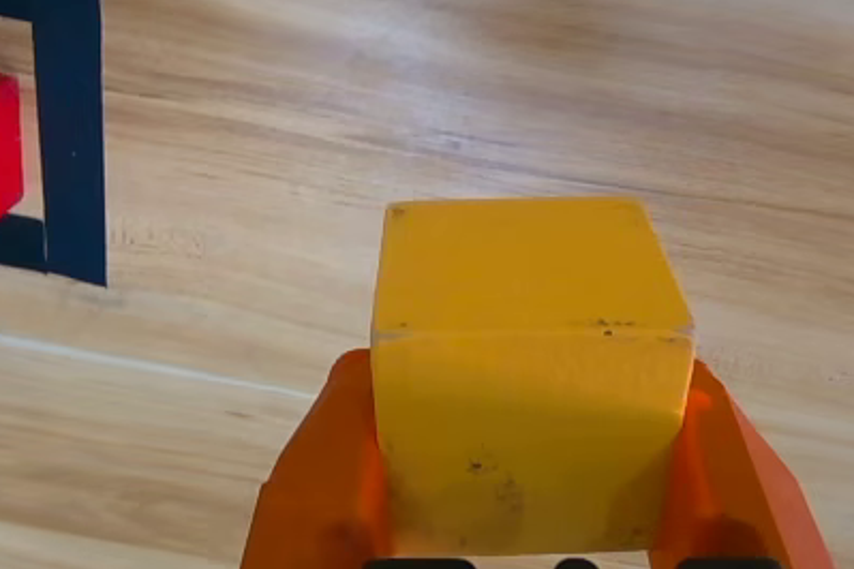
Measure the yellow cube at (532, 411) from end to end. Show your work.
True size ≈ 5.6 cm
Edge pixels: (532, 200), (532, 550)
Size in pixels = 550 - 200 = 350 px
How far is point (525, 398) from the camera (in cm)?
11.6
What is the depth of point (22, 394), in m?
0.304
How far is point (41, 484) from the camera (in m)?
0.325
